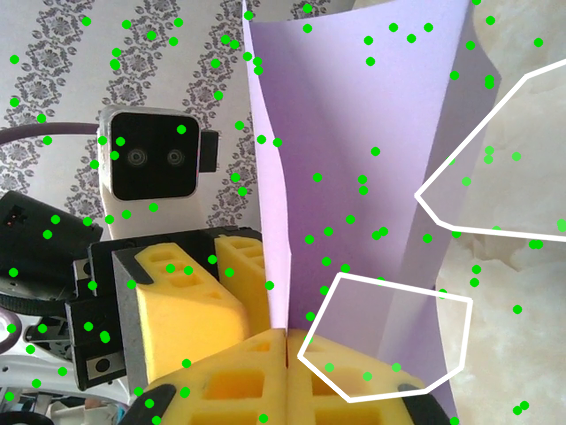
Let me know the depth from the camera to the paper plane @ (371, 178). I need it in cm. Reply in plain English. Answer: I'd estimate 10.6 cm.
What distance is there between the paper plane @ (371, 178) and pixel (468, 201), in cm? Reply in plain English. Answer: Around 20.4 cm, point to point.
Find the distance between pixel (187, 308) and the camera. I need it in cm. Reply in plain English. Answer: Depth: 10.8 cm.
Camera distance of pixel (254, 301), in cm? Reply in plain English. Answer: About 13.7 cm from the camera.
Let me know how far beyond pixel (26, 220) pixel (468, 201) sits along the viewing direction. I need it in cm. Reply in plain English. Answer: 7.1 cm behind.
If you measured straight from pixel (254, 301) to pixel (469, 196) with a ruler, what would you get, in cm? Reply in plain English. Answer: Just about 21.4 cm.
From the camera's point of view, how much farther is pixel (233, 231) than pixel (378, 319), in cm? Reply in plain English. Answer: Something like 7.1 cm.
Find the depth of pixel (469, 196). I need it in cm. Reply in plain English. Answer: Its depth is about 27.3 cm.
